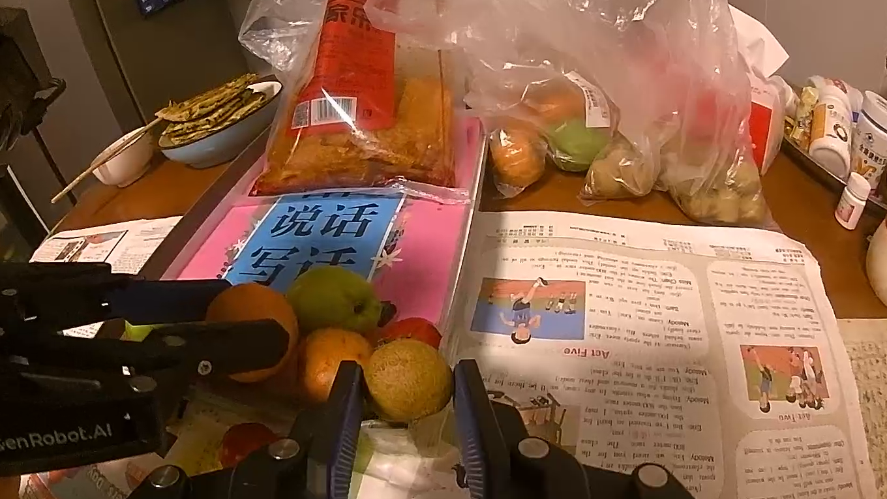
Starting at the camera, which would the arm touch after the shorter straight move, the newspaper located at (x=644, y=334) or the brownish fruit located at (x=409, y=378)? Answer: The brownish fruit.
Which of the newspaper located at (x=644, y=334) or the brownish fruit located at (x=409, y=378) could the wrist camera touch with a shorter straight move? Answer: The brownish fruit.
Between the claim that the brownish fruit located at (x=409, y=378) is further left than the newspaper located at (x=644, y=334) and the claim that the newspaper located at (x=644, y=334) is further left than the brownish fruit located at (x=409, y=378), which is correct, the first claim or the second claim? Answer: The first claim.
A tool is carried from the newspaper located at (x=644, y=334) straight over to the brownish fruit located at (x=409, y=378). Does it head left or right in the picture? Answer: Left.
